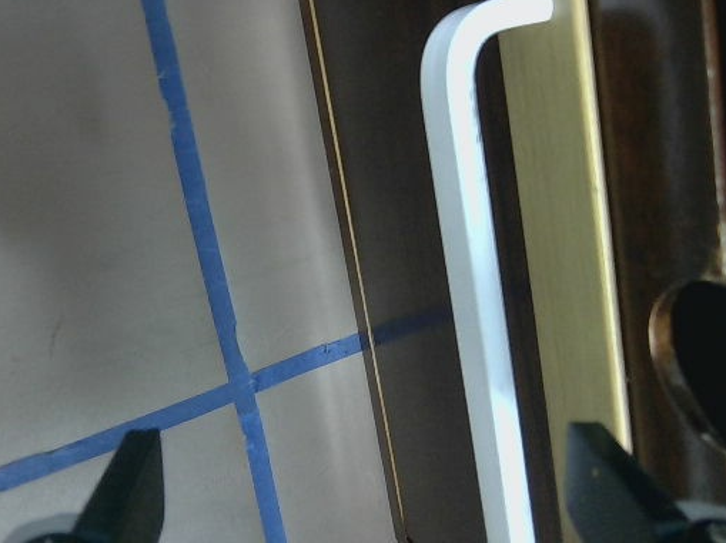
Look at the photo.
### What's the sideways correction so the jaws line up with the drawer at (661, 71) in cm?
right 6.0 cm

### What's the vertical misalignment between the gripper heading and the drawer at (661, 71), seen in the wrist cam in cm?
up 8.7 cm

